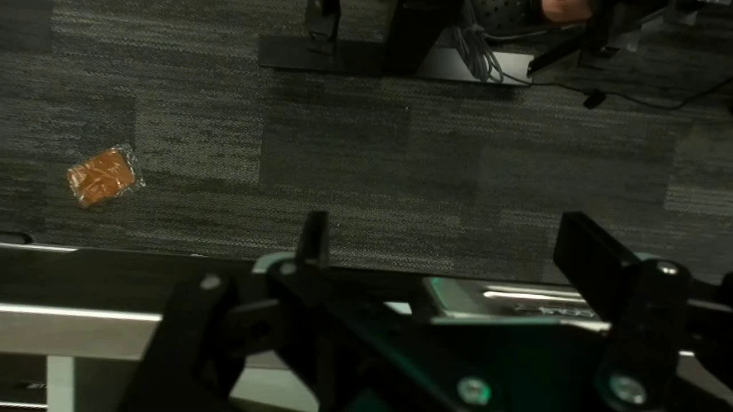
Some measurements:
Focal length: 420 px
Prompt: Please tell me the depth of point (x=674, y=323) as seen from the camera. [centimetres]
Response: 9 centimetres

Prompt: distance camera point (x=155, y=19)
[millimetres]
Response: 1205 millimetres

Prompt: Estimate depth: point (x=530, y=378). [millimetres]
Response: 79 millimetres

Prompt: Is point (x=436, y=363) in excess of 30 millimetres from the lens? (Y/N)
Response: Y

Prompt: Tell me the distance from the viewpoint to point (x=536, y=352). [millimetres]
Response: 86 millimetres

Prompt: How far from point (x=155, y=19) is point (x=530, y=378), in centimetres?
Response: 142 centimetres

